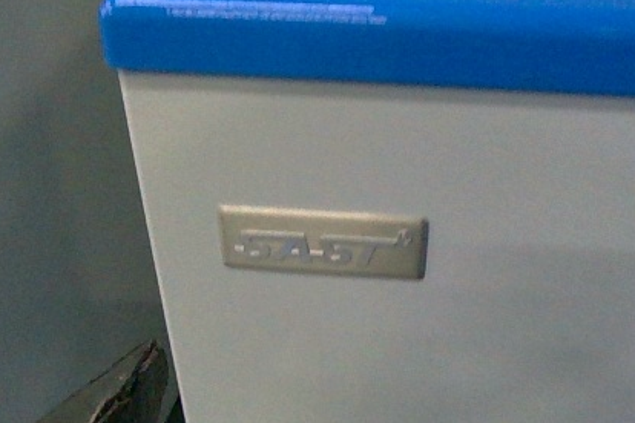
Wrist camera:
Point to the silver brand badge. column 324, row 242
